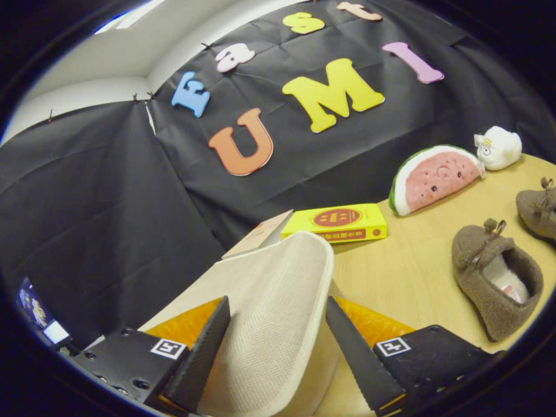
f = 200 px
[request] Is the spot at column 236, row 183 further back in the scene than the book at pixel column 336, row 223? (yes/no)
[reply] Yes
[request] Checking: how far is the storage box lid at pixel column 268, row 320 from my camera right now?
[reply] 11.4cm
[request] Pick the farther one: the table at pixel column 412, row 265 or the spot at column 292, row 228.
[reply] The spot at column 292, row 228
